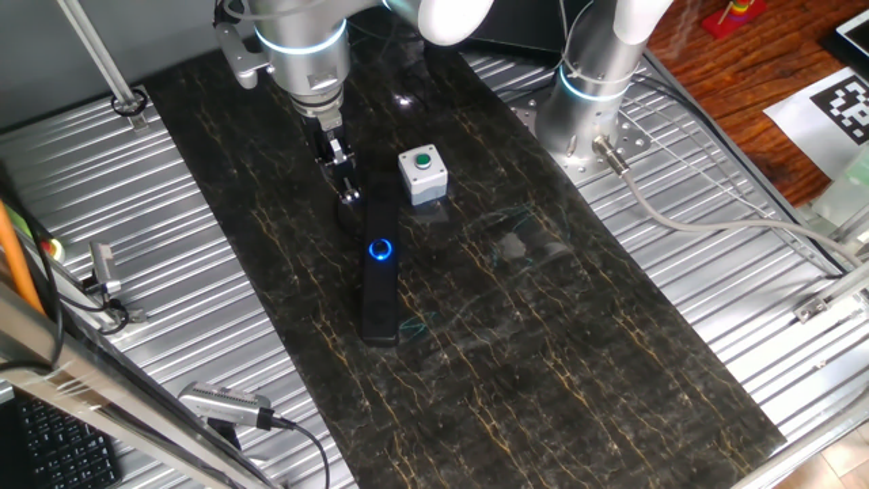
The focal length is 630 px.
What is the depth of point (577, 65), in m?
1.043
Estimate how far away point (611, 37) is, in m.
0.961
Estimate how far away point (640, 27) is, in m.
0.944
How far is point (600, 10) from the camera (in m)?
0.938
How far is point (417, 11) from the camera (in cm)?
62.7
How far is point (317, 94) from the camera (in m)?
0.744
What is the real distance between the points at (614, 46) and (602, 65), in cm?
4.4
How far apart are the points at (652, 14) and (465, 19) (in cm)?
42.2
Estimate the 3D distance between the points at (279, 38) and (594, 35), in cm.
53.1
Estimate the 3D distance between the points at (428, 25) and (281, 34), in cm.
15.7
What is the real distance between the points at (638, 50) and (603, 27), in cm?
8.9
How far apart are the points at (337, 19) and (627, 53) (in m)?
0.524
